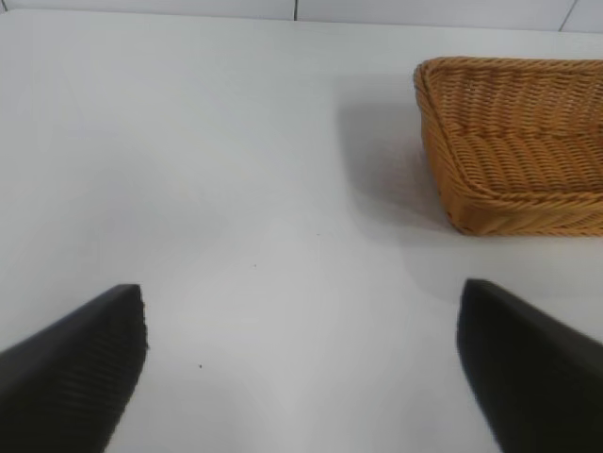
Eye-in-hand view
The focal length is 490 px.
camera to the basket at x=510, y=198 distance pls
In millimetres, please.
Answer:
approx. 391 millimetres
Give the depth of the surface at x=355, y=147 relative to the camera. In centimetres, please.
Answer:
approx. 53.4 centimetres
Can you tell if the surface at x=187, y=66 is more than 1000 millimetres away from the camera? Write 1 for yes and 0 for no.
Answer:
0
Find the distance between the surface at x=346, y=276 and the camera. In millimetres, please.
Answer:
approx. 422 millimetres
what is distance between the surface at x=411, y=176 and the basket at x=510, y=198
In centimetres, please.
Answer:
approx. 13.6 centimetres
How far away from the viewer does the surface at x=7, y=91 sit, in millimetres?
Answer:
approx. 536 millimetres
